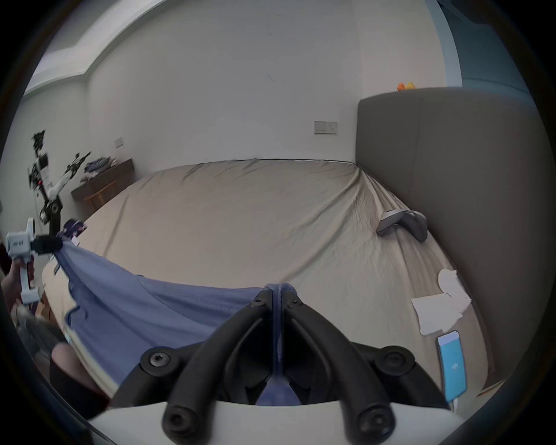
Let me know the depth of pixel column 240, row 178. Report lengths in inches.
35.1 in

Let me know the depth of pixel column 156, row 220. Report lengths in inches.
22.5 in

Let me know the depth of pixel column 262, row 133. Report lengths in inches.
44.2 in

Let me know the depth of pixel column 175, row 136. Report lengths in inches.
44.8 in

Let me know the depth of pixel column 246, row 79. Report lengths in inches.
34.7 in

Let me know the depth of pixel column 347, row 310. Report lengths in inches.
10.5 in

